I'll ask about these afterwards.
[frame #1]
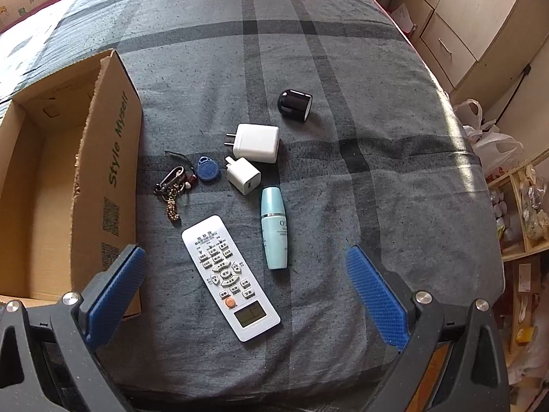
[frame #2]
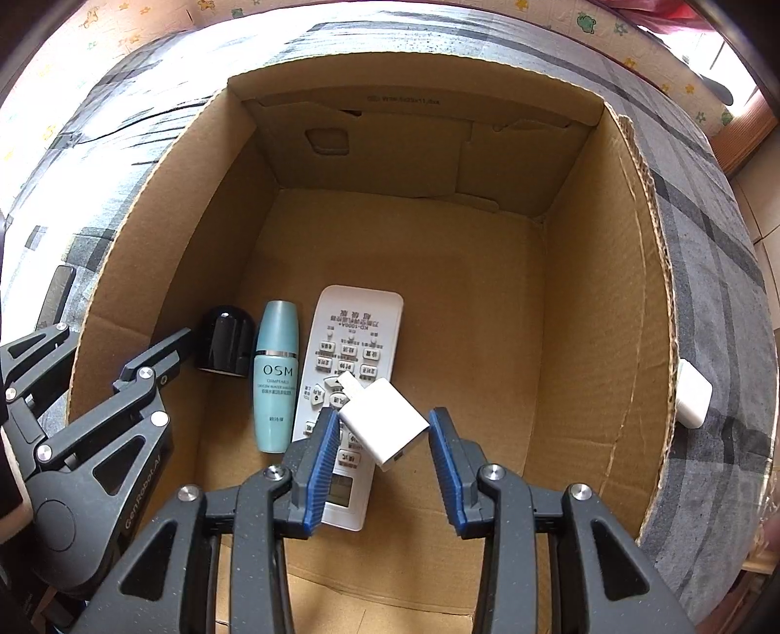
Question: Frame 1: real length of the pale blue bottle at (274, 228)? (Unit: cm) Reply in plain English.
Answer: The object referred to as the pale blue bottle at (274, 228) is roughly 8.9 cm long.

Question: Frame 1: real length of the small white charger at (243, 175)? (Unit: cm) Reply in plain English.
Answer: Lengthwise, the small white charger at (243, 175) comes in at around 4.9 cm.

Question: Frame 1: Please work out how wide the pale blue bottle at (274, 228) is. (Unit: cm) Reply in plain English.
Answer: The pale blue bottle at (274, 228) is approximately 2.7 cm in width.

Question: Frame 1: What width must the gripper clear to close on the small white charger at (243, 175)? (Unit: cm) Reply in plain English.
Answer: Side to side, the width of the small white charger at (243, 175) is about 3.1 cm.

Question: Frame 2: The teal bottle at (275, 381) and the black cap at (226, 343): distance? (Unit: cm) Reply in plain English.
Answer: A string stretched from the teal bottle at (275, 381) to the black cap at (226, 343) would measure 3.9 cm.

